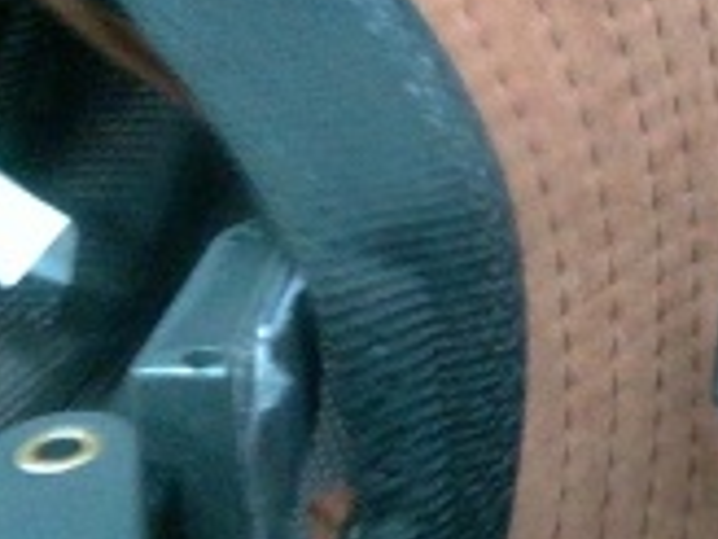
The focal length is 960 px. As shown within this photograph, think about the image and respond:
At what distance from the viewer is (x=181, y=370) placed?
7.4cm

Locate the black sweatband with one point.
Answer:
[378,225]

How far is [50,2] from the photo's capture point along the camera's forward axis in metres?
0.153

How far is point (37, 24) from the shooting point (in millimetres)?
172

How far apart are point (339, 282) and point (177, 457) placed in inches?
1.00

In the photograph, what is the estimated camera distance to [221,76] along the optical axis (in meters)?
0.121

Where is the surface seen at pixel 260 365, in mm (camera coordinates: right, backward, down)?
(-8, -77, 8)

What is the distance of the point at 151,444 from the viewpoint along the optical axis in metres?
0.075

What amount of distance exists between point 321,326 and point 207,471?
0.021 metres

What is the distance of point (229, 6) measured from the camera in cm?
12.4

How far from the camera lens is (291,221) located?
96mm

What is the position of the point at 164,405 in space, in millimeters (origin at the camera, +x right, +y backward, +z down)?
(-15, -75, 10)

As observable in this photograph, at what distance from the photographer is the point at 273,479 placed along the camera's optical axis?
3.14 inches
